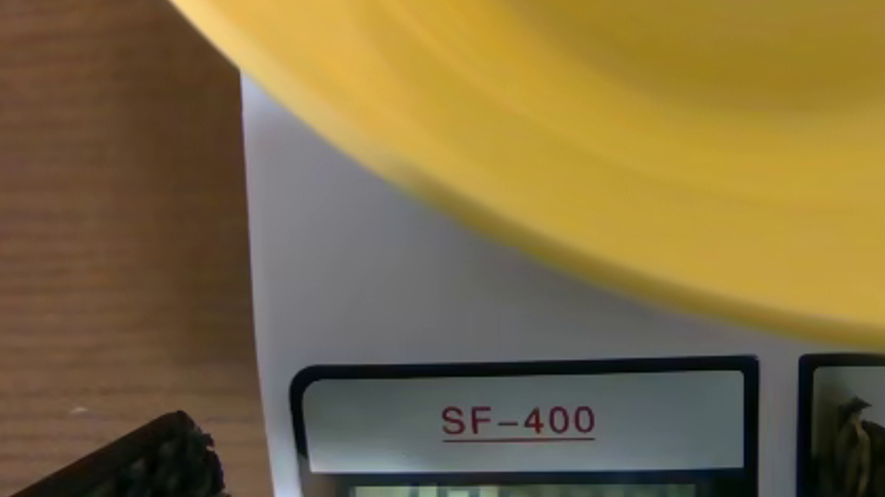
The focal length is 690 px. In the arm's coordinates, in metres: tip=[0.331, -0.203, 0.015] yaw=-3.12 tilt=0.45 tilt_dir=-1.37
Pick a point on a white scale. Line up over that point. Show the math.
White scale: at (475, 297)
Going straight down, the gripper lands at: (520, 452)
Offset right in the image: about -0.007 m
Offset up in the image: about 0.023 m
Image right, in the arm's axes = (cos(yaw), sin(yaw)) = (cos(-3.12), sin(-3.12)) = (-1.000, -0.022)
Image up, in the arm's axes = (-sin(yaw), cos(yaw)) = (0.022, -1.000)
Move = offset right * image right + offset up * image up = -0.007 * (-1.000, -0.022) + 0.023 * (0.022, -1.000) = (0.008, -0.023) m
New position = tip + move = (0.331, -0.203) + (0.008, -0.023) = (0.339, -0.226) m
Distance to move = sqrt(0.008^2 + (-0.023)^2) = 0.024 m
Lined up before the move (within 0.02 m)? 0.024 >= 0.02, so no
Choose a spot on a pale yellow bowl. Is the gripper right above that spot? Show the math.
Pale yellow bowl: at (690, 53)
Going straight down, the gripper lands at: (520, 452)
Offset right in the image: about 0.020 m
Offset up in the image: about 0.054 m
Image right, in the arm's axes = (cos(yaw), sin(yaw)) = (cos(-3.12), sin(-3.12)) = (-1.000, -0.022)
Image up, in the arm's axes = (-sin(yaw), cos(yaw)) = (0.022, -1.000)
Move = offset right * image right + offset up * image up = 0.020 * (-1.000, -0.022) + 0.054 * (0.022, -1.000) = (-0.019, -0.054) m
New position = tip + move = (0.331, -0.203) + (-0.019, -0.054) = (0.312, -0.257) m
Distance to move = sqrt((-0.019)^2 + (-0.054)^2) = 0.057 m
Lined up (within 0.02 m)? 0.057 >= 0.02, so no
